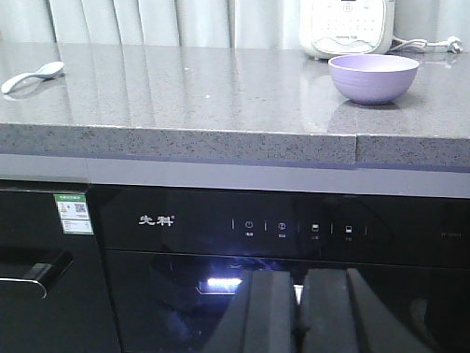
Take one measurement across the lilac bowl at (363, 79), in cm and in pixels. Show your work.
Real size ≈ 11.7 cm
Opposite edges: (332, 79), (413, 79)
Apparent size = 413 - 332 = 81 px
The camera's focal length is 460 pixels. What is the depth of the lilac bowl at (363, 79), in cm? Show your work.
Distance from the camera = focal length · real size / apparent size = 460 · 11.7 / 81 = 66.4 cm
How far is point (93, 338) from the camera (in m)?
0.769
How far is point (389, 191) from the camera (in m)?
0.618
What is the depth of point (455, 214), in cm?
62.3
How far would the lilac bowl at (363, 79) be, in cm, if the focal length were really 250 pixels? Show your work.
Distance from the camera = focal length · real size / apparent size = 250 · 11.7 / 81 = 36.1 cm
